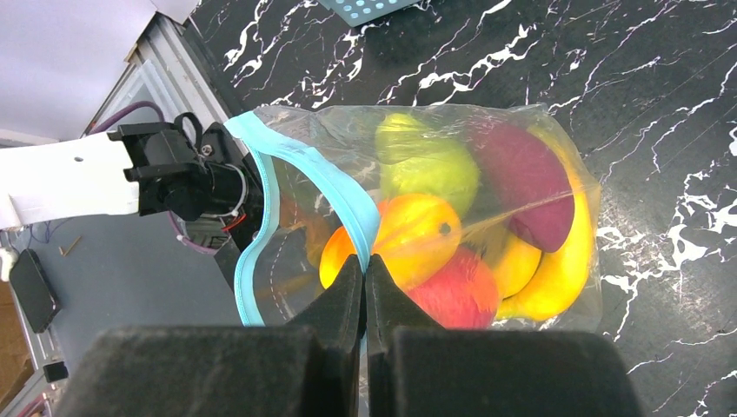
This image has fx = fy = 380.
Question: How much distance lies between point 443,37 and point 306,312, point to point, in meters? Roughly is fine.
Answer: Estimated: 0.36 meters.

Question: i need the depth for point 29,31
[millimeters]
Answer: Depth: 498 millimeters.

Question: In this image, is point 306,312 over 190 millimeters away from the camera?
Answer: No.

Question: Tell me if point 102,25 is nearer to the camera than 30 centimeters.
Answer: No.

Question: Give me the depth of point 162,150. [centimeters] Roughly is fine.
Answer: That's 36 centimeters.

